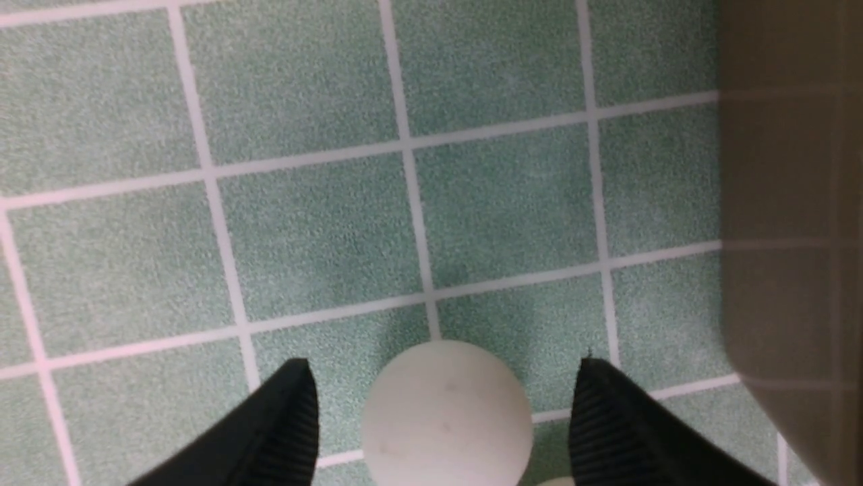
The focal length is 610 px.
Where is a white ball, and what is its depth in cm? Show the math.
Position in the image: (448, 427)
Edge pixels: (363, 413), (530, 413)
Apparent span = 530 - 363 = 167 px
Physical span ≈ 3.8 cm
Depth = focal length * physical span / apparent span = 610 * 3.8 / 167 = 13.9 cm
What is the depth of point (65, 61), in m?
0.139
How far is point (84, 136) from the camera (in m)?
0.142
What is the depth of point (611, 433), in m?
0.096
